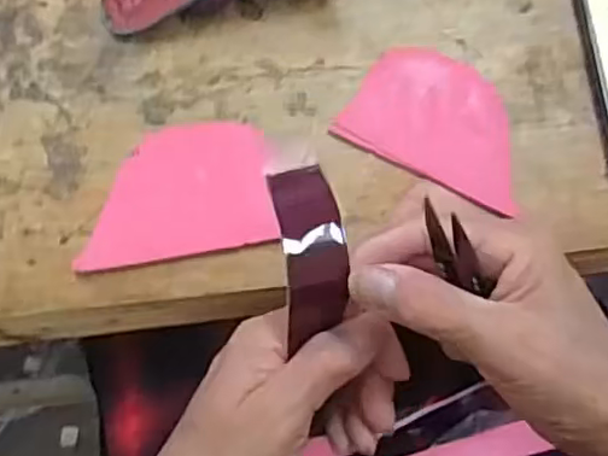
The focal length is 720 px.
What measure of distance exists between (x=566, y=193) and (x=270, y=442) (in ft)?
0.916

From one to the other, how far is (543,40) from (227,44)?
222mm

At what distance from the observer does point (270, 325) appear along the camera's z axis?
30.2 centimetres

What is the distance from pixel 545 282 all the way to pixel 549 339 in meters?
0.021

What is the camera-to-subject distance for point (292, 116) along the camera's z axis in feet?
1.553

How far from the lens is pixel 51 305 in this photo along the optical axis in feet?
1.431

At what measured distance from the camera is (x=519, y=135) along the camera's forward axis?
47.6 centimetres

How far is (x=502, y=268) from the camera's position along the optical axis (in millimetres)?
276

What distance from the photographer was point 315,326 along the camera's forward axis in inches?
11.51

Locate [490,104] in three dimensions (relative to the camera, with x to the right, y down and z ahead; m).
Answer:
(0.125, -0.084, 0.472)

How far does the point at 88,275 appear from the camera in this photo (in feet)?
1.438

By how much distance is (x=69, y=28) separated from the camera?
48.9cm

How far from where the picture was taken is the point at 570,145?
0.473m

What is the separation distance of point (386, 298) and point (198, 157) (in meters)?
0.221

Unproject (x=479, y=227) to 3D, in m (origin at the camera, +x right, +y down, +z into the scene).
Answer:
(0.069, -0.001, 0.279)

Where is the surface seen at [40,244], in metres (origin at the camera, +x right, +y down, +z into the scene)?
(-0.161, 0.008, 0.447)

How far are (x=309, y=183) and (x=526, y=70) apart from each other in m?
0.251

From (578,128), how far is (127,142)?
0.987 feet
